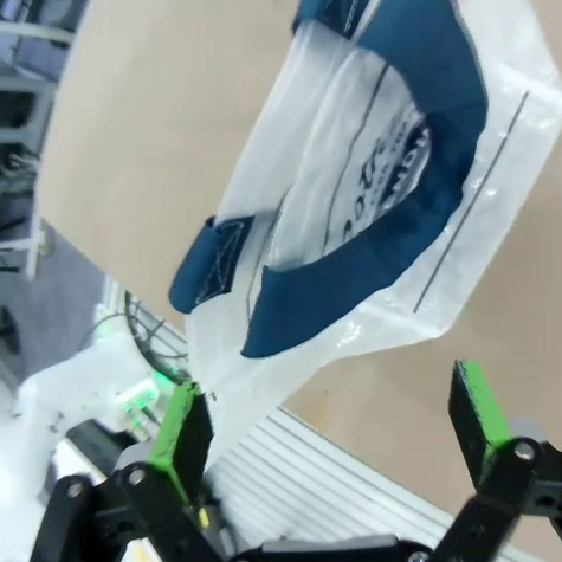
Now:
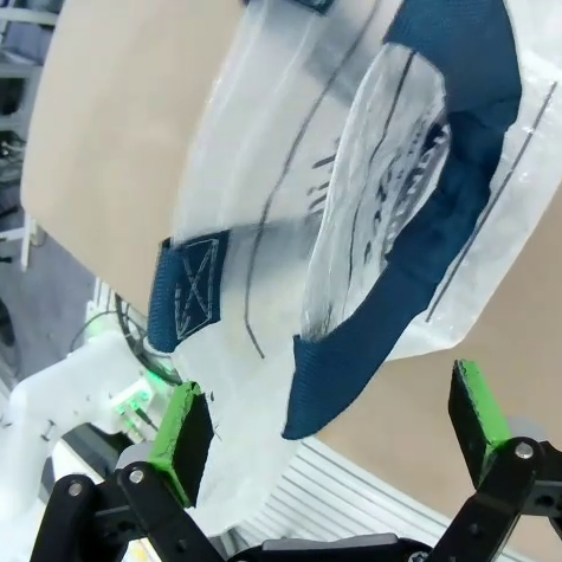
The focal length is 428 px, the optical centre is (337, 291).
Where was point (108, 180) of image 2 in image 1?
[123, 185]
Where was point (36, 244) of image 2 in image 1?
[43, 254]
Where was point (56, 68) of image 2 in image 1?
[74, 80]
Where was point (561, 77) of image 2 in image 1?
[532, 87]
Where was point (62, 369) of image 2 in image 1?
[71, 366]
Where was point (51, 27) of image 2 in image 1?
[63, 44]
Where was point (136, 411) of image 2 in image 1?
[142, 409]
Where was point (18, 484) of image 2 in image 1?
[25, 472]
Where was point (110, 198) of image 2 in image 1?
[125, 201]
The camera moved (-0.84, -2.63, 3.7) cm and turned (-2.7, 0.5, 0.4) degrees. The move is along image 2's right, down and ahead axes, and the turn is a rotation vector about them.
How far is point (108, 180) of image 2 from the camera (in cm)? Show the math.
Match in image 1: (123, 185)
Lens distortion: too large to triangulate
Estimated depth ≈ 47.7 cm
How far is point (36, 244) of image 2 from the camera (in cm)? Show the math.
Match in image 1: (43, 254)
Lens distortion: too large to triangulate
Estimated depth ≈ 179.8 cm
